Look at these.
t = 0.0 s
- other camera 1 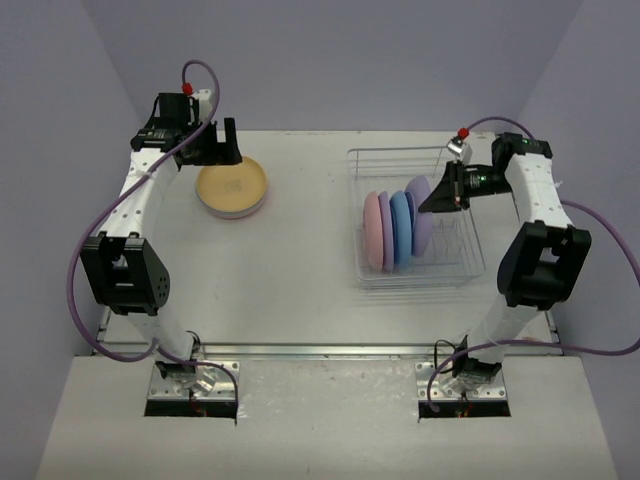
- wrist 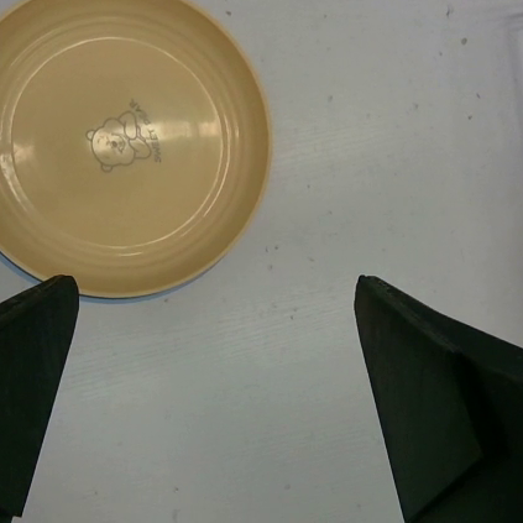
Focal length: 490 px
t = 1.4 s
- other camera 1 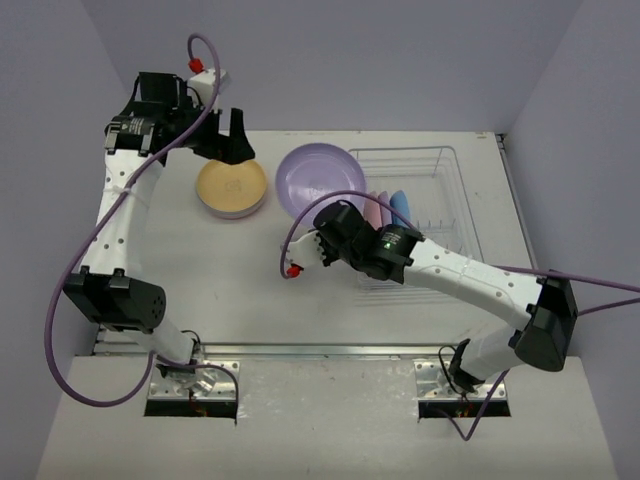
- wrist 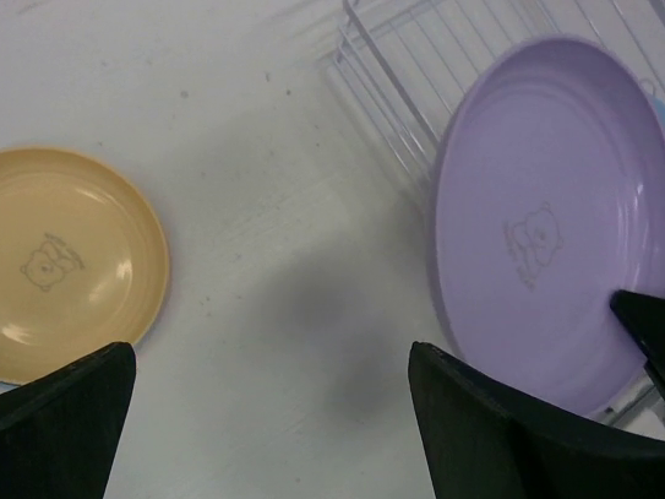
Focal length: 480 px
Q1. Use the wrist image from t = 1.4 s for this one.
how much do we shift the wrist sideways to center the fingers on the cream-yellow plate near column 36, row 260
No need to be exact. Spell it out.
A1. nine inches to the left

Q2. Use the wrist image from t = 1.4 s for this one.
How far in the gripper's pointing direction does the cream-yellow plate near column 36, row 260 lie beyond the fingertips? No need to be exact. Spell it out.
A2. eight inches

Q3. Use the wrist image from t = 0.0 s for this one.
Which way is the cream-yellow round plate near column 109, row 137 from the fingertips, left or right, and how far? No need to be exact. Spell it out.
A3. three inches to the left

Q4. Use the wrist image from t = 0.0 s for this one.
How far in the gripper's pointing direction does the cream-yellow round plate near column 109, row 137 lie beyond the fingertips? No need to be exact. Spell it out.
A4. seven inches

